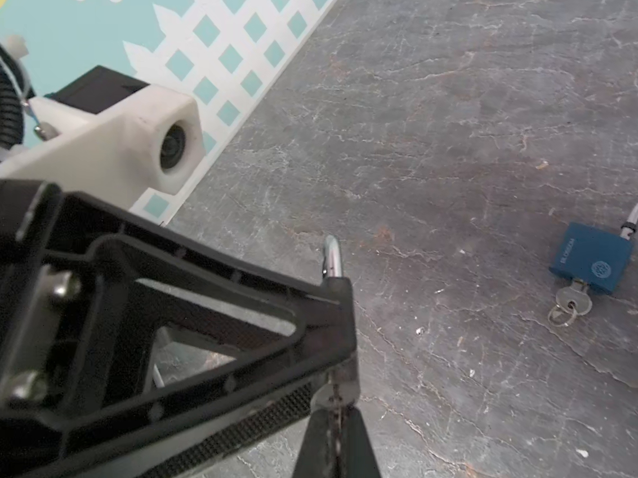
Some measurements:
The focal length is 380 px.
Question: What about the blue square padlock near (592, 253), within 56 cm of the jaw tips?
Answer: yes

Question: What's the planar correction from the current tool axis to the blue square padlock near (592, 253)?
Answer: 16.9 cm right; 4.1 cm down

